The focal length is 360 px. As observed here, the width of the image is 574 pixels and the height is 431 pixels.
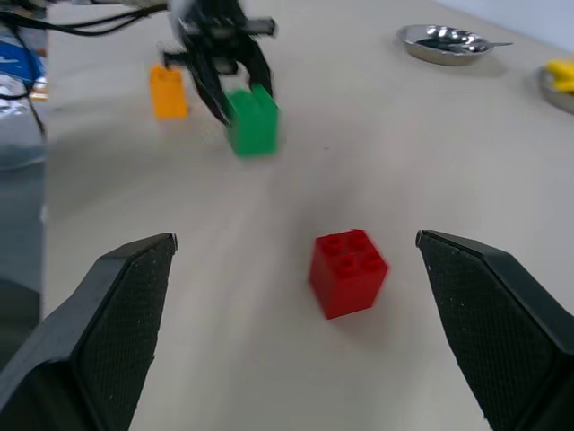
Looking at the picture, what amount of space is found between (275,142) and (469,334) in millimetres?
252

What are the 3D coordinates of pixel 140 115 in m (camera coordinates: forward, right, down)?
(0.358, -0.144, -0.102)

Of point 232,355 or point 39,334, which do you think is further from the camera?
point 232,355

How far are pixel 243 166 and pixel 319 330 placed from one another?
0.532 ft

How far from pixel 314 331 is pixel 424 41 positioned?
547mm

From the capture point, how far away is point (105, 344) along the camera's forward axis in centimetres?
6.1

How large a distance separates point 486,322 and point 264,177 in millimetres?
241

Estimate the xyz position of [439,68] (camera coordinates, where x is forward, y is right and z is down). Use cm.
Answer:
(50.5, 22.8, -21.1)

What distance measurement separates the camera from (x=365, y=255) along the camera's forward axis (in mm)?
190

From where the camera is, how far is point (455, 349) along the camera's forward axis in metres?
0.083

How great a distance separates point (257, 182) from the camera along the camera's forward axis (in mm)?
294

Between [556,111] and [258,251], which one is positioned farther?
[556,111]

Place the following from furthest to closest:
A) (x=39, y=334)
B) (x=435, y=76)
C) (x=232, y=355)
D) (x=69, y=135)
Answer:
1. (x=435, y=76)
2. (x=69, y=135)
3. (x=232, y=355)
4. (x=39, y=334)

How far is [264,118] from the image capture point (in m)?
0.288

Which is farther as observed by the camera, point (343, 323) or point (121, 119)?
point (121, 119)

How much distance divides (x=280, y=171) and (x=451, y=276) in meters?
0.230

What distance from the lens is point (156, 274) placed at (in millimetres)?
87

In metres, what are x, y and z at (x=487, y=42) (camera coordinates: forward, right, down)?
(0.527, 0.310, -0.260)

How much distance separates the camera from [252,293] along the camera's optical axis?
0.218m

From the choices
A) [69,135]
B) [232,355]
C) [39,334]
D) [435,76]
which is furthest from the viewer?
[435,76]

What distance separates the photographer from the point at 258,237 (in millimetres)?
249

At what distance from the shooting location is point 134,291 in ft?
0.243

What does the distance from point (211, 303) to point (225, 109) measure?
16.1 centimetres
